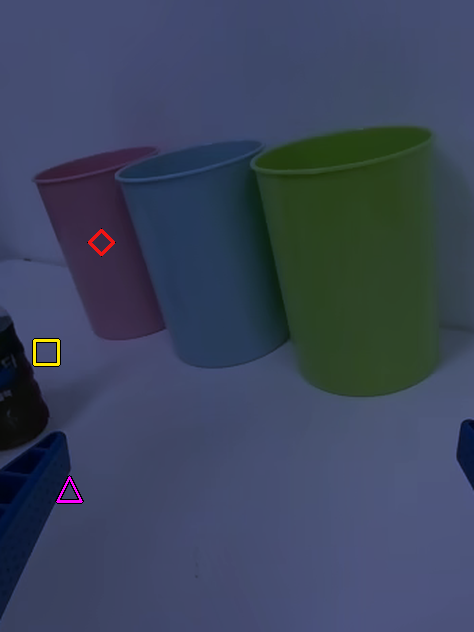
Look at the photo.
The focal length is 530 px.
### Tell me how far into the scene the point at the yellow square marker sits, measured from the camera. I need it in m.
0.730m

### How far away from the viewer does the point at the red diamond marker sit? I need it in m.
0.646m

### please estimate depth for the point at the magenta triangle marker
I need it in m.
0.476m

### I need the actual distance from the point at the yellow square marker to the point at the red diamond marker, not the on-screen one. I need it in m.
0.186m

